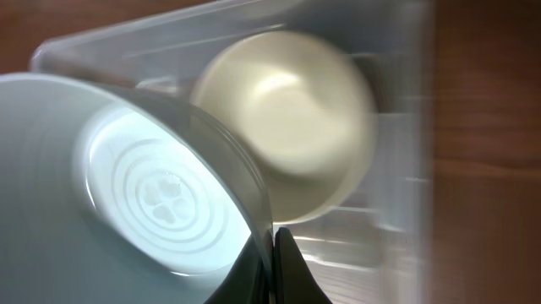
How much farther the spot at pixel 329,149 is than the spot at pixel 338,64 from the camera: 4 cm.
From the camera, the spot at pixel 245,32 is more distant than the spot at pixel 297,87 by 7 cm.
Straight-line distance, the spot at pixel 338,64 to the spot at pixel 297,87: 5 cm.
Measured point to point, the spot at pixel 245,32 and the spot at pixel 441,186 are 29 cm apart.
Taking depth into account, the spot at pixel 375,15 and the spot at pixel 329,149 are 15 cm apart.
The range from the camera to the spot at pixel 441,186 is 27 cm.
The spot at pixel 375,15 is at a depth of 29 cm.
